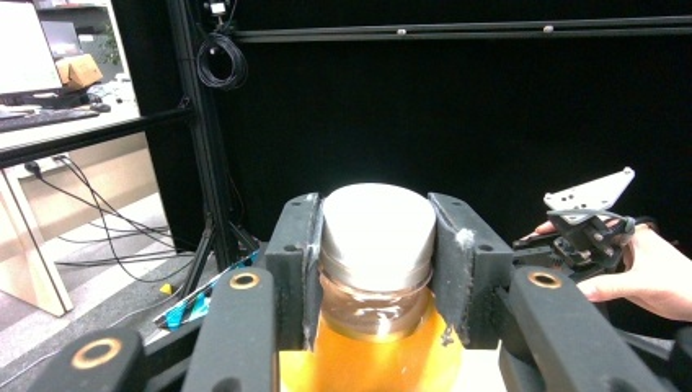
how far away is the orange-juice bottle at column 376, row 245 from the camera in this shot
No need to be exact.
It's 8 cm away.

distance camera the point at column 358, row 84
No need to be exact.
I'd say 115 cm.

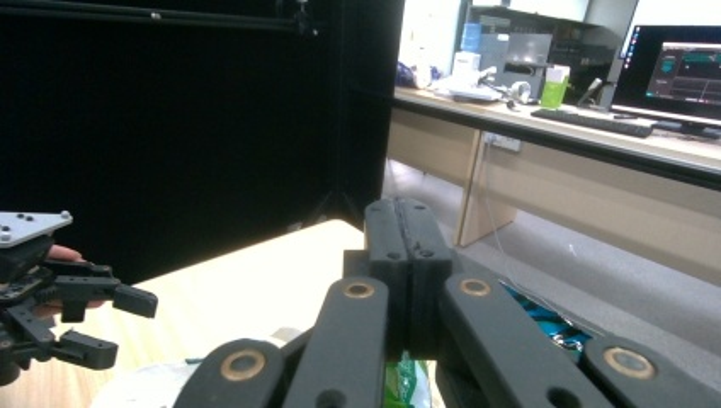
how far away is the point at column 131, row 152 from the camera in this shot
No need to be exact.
It's 117 cm away.

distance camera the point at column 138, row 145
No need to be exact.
I'd say 117 cm.

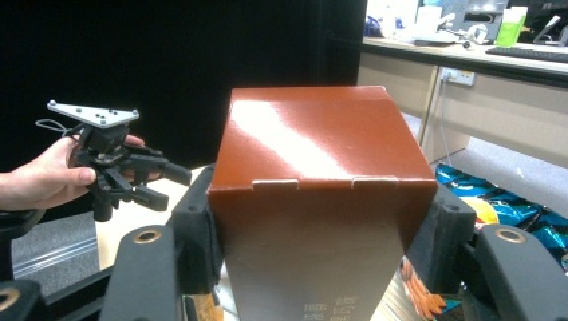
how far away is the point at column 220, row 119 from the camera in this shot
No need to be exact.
It's 147 cm away.

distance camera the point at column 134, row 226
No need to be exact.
I'd say 54 cm.

